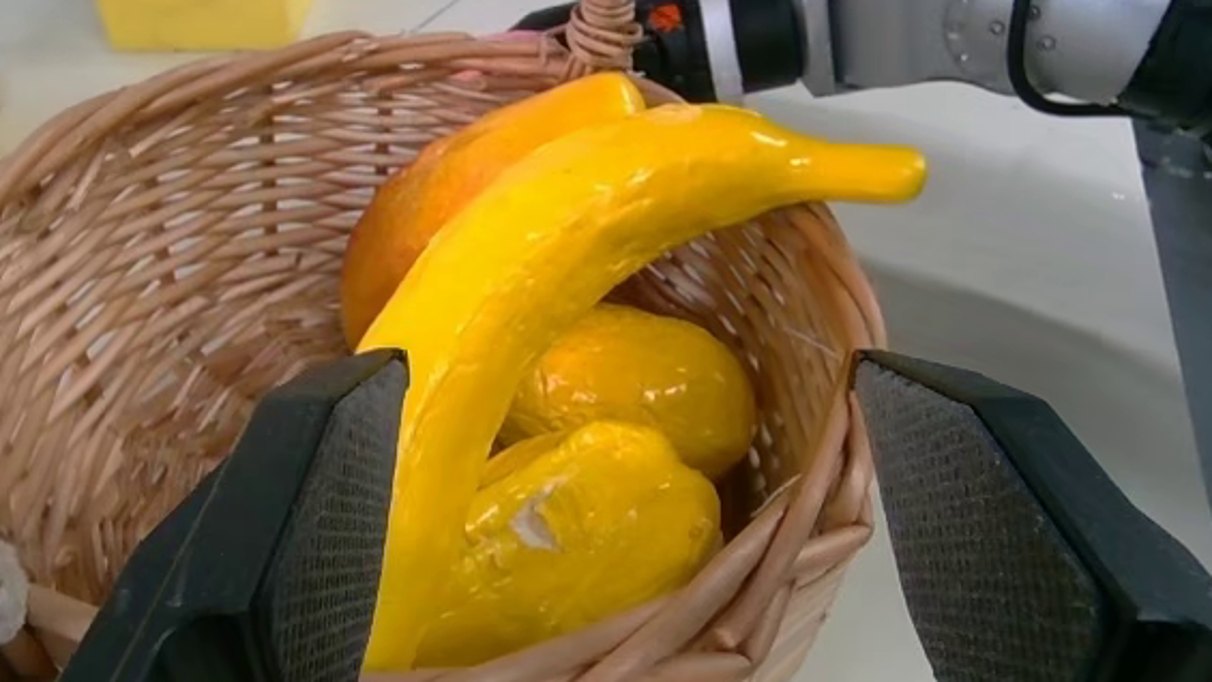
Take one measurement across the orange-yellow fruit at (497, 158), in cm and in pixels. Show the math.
True size ~ 9.8 cm
Opposite edges: (341, 288), (600, 73)
Size in pixels = sqrt((600 - 341)**2 + (288 - 73)**2) = 337 px
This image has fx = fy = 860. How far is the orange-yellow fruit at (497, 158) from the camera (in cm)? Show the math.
Depth = focal length * true size / size in pixels = 860 * 9.8 / 337 = 25.0 cm
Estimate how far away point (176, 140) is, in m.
0.220
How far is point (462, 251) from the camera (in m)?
0.170
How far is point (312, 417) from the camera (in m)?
0.078
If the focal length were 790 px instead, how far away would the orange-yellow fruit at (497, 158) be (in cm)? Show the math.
Depth = focal length * true size / size in pixels = 790 * 9.8 / 337 = 23.0 cm
